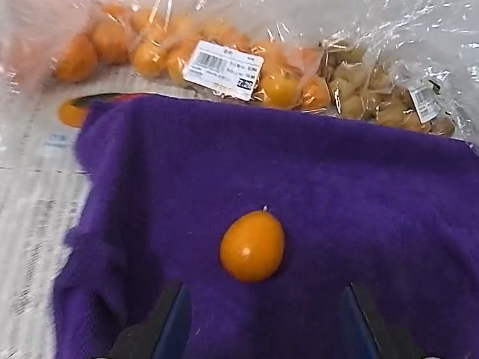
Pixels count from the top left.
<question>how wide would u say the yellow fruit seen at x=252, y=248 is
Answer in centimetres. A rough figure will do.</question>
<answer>3 cm wide.</answer>
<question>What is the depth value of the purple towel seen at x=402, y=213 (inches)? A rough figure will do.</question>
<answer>11 in, roughly.</answer>
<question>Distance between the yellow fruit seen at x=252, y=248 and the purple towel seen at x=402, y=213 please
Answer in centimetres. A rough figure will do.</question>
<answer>Just about 13 cm.</answer>
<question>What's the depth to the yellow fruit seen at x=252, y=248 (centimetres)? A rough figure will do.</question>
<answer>Estimated at 19 cm.</answer>
